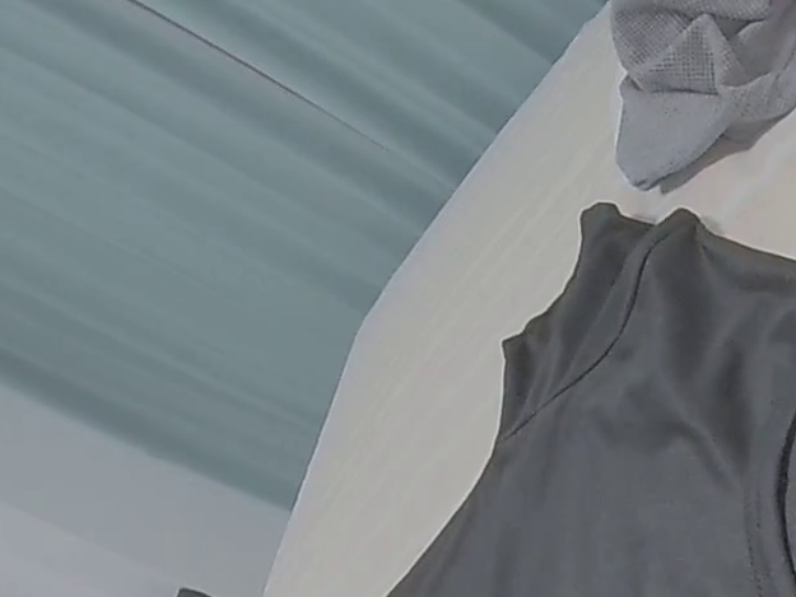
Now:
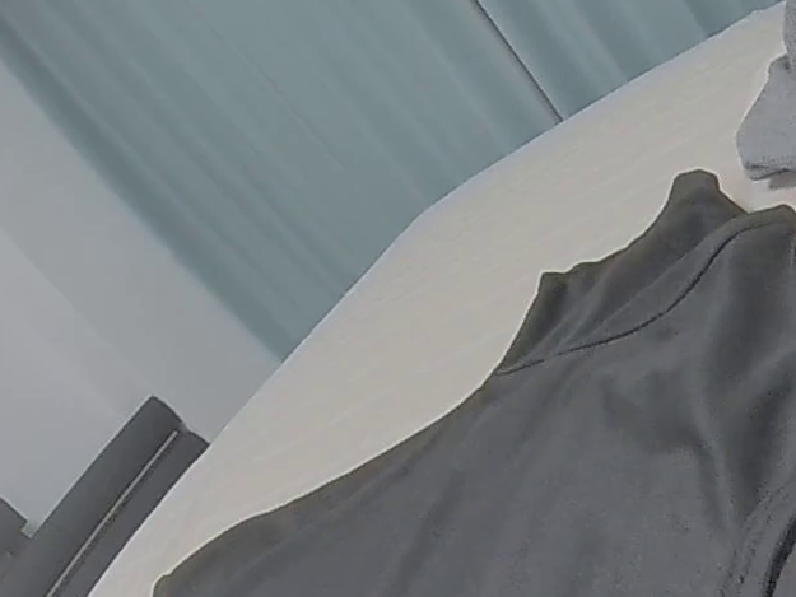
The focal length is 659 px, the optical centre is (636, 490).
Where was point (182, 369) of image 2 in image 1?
[200, 553]
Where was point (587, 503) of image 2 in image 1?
[620, 511]
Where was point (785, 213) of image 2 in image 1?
[682, 215]
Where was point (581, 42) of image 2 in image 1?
[440, 115]
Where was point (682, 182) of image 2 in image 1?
[588, 219]
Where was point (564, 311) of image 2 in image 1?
[534, 366]
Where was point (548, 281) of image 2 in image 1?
[509, 347]
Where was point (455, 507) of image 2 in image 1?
[513, 561]
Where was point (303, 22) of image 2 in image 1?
[183, 197]
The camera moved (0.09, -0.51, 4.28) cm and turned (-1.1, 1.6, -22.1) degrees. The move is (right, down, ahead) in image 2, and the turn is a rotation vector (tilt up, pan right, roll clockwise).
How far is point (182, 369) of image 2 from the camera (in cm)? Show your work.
Same point in image 1: (200, 553)
Lens distortion: too large to triangulate
Depth by eye ≈ 223.0 cm
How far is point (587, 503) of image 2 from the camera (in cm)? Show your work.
Same point in image 1: (620, 511)
Lens distortion: small
Without the rotation = (620, 511) rotated by (1.1, -1.6, 22.1) degrees = (598, 488)
Shift in y = 488 - 503 = -15 px
Pixels from centre = 488 - 490 = -2 px
Depth = (focal length × move down - pixels from centre × move ahead) / shift = (659 × (-0.51) - (-2) × 4.28) / (-15) = (-336.09 - (-8.56)) / (-15) = -327.53 / (-15) = 21.8 cm
